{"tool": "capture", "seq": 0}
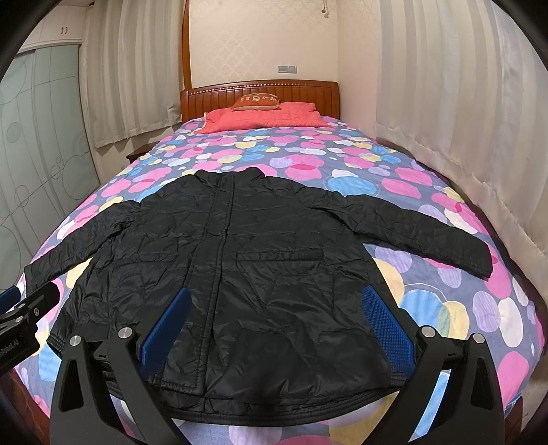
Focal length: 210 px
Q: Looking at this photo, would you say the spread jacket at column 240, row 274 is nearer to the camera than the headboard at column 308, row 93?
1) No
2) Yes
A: 2
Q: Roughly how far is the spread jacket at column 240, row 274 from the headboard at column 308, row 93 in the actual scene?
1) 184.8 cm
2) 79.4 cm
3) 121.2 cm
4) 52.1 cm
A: 1
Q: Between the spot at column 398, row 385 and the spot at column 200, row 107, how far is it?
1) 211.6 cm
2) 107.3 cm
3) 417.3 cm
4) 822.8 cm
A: 1
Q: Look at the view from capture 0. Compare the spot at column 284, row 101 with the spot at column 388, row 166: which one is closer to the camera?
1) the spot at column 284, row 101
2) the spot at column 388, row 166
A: 2
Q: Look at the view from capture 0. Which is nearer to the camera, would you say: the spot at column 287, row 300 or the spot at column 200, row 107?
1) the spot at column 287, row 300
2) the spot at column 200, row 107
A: 1
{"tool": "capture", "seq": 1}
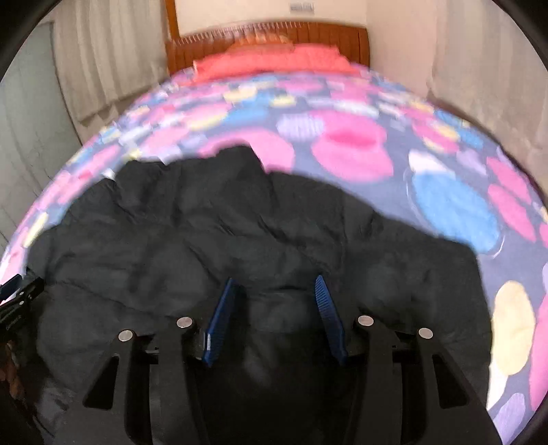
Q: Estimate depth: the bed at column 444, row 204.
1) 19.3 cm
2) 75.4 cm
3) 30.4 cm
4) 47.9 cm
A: 1
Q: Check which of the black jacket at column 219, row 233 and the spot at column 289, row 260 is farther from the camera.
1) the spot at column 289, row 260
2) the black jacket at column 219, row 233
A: 2
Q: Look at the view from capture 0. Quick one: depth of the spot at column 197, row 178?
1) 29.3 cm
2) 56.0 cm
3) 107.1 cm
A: 2
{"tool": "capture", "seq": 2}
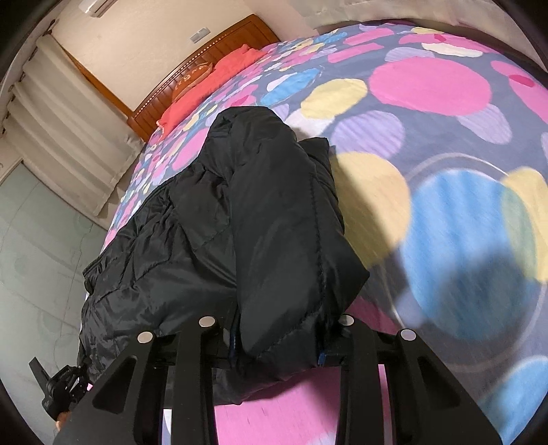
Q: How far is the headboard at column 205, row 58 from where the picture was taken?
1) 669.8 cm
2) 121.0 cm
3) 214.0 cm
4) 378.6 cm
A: 2
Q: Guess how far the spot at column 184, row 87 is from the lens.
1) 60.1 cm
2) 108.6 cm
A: 2
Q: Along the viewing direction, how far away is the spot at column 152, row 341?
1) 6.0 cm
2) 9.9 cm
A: 1
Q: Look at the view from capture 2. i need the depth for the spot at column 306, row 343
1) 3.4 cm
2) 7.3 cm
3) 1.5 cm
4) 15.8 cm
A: 2
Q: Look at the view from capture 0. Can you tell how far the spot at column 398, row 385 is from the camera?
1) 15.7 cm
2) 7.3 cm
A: 1
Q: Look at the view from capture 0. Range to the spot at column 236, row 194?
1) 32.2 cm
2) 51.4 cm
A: 2
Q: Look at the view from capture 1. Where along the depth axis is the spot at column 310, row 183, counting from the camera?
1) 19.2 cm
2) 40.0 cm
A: 1
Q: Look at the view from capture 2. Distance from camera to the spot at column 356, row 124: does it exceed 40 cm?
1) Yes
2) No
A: 2
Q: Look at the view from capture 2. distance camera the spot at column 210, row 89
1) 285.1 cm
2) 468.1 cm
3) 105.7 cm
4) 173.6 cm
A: 3
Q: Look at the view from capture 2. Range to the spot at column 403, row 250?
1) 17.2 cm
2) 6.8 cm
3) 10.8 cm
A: 3
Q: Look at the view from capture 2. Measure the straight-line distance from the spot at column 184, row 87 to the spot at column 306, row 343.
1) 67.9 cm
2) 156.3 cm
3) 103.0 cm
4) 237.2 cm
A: 2
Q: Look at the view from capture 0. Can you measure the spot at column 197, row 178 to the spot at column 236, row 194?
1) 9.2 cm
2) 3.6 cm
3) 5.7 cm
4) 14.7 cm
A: 4
